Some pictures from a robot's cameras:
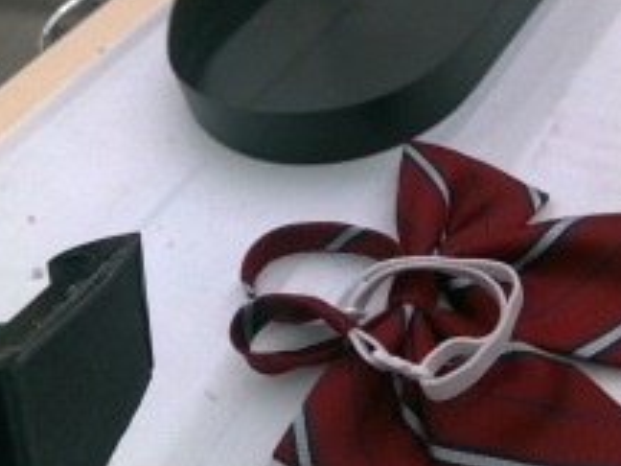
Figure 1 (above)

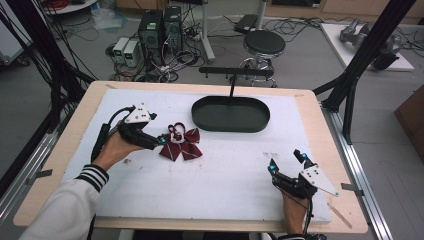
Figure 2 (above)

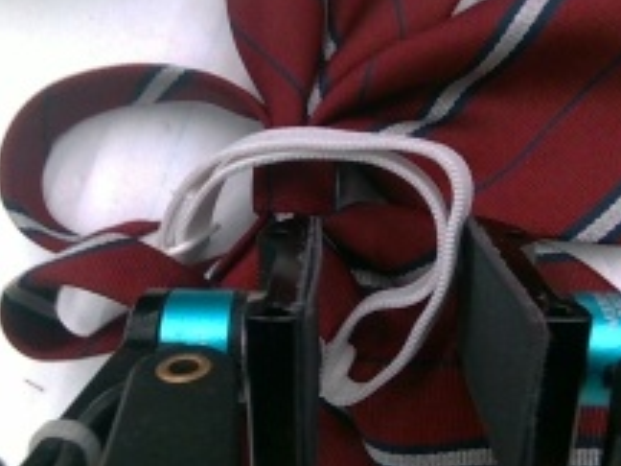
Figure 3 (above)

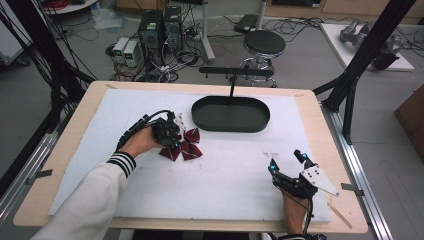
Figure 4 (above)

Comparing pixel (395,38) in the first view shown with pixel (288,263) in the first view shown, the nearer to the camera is pixel (288,263) in the first view shown.
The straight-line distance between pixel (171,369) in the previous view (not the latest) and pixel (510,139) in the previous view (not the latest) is 80 millimeters.
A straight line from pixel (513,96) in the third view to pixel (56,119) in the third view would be 97 millimeters long.
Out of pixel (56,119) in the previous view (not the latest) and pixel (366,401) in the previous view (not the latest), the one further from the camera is pixel (56,119) in the previous view (not the latest).
